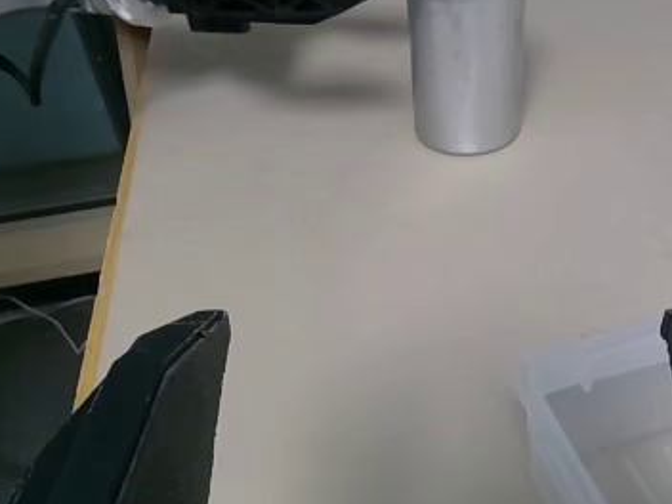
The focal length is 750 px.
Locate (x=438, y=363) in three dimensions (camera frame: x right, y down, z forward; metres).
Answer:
(0.037, 0.040, 0.270)

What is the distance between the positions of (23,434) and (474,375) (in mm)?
1241

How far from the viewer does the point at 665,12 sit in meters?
0.49

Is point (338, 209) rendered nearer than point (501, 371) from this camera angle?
No

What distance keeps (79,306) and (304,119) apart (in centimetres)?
127.4

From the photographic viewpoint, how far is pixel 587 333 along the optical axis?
271 mm

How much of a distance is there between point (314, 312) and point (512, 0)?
16.6 cm

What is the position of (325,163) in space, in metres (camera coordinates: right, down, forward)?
(-0.005, -0.045, 0.396)

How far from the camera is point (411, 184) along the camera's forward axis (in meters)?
0.37

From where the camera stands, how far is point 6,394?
1.41 metres

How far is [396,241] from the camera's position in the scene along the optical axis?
333 millimetres

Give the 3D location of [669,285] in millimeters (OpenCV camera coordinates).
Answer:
(129, 13, 284)

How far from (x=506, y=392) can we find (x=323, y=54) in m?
0.31

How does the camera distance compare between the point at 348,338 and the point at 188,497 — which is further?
the point at 348,338

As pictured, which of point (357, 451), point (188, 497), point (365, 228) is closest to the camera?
point (188, 497)

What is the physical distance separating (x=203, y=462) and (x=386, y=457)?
0.472ft

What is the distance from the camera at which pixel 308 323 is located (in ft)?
0.98

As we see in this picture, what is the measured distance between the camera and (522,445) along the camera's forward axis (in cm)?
23.6

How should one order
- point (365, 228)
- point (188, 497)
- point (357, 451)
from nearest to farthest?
point (188, 497)
point (357, 451)
point (365, 228)

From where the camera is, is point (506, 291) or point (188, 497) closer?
point (188, 497)

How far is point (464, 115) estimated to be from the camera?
36.6cm

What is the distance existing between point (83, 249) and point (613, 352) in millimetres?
1485

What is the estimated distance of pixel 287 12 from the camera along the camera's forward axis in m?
0.34
